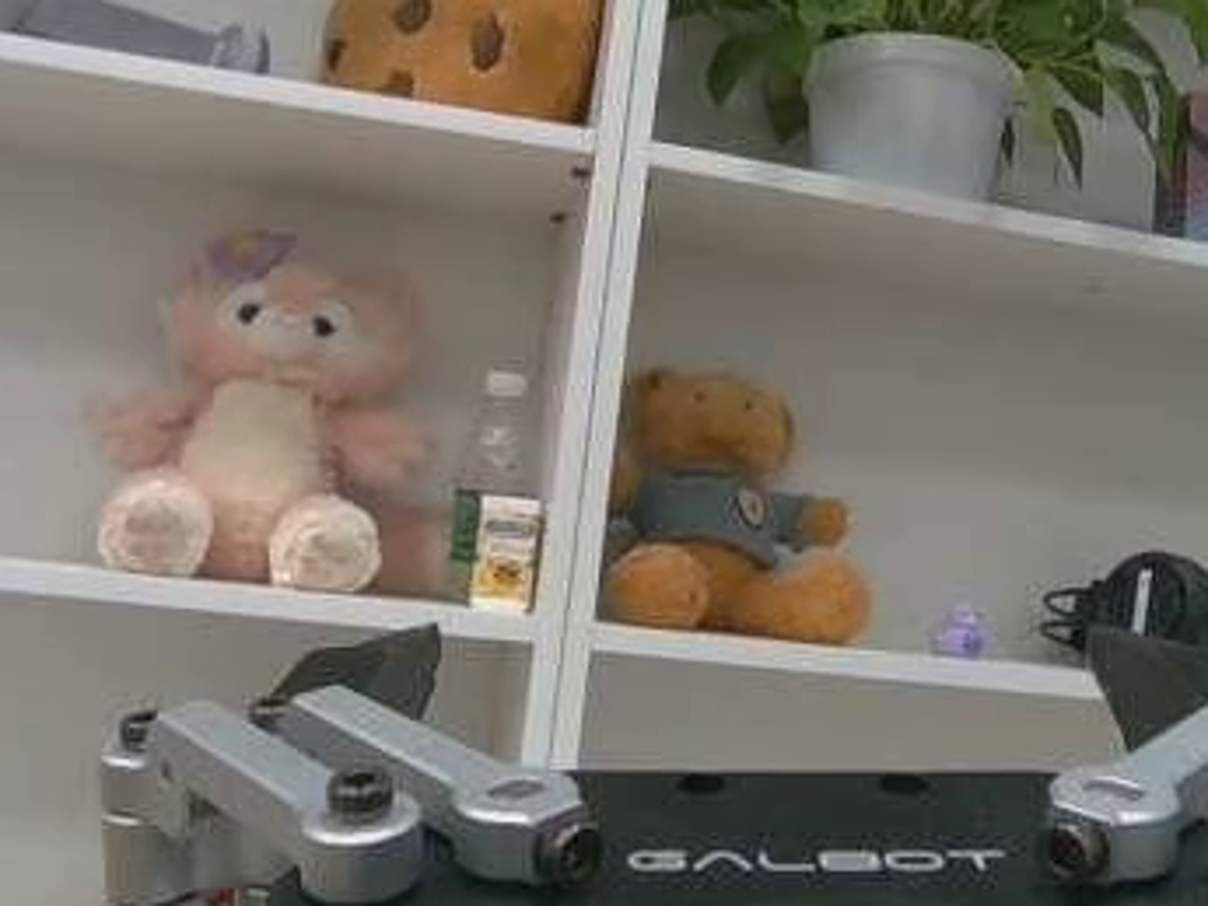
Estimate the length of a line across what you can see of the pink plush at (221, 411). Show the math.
True span: about 20.8 cm
Opposite edges: (106, 411), (400, 411)
Span in pixels = 400 - 106 = 294 px
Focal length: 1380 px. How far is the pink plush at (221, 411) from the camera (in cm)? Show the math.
Depth = focal length * true span / span in pixels = 1380 * 20.8 / 294 = 97.6 cm
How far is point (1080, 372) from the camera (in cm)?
130.0
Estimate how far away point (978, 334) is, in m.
1.281
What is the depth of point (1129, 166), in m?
1.343
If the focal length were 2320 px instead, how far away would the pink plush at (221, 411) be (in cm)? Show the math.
Depth = focal length * true span / span in pixels = 2320 * 20.8 / 294 = 164.1 cm
